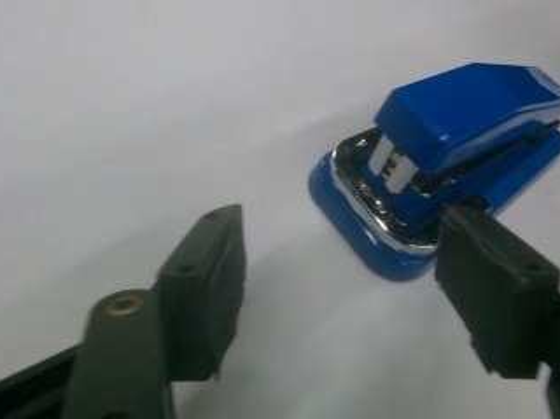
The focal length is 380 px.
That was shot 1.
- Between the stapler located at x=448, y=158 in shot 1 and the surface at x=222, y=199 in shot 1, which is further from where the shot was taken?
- the surface at x=222, y=199 in shot 1
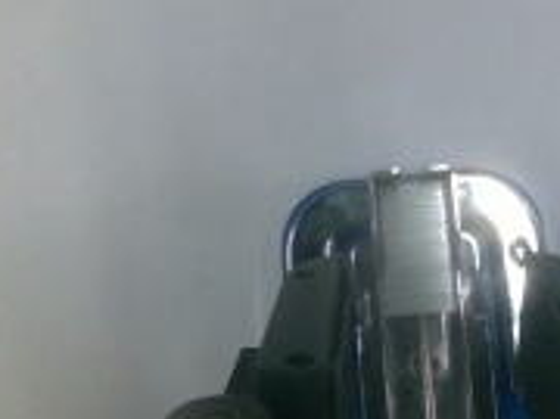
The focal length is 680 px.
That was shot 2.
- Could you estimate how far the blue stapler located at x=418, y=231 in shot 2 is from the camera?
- 102 millimetres
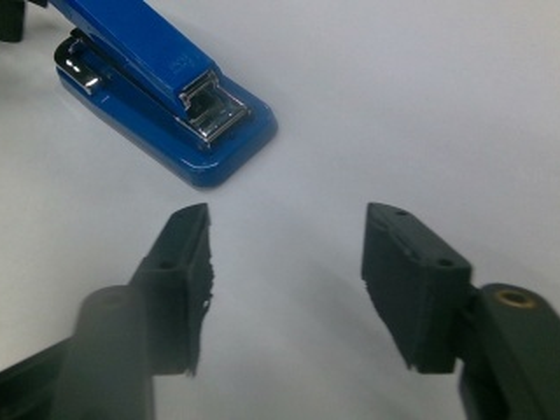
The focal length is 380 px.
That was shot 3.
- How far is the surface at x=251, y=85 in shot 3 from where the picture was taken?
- 191 millimetres
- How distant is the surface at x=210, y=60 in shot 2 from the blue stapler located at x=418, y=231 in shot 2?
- 87 millimetres
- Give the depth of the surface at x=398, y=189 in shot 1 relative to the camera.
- 117 millimetres
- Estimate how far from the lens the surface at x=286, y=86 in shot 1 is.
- 179 millimetres
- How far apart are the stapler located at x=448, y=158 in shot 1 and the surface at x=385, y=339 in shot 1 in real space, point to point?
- 61 millimetres
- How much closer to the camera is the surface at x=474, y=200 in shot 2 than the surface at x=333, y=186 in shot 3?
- 39 millimetres
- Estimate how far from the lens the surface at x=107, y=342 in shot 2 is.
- 161 millimetres
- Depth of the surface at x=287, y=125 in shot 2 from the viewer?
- 163 millimetres
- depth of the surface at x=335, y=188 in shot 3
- 156 millimetres
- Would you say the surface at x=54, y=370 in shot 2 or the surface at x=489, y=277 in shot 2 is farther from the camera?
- the surface at x=54, y=370 in shot 2
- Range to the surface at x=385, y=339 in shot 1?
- 120 millimetres
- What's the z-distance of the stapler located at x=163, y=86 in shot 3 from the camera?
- 149 millimetres
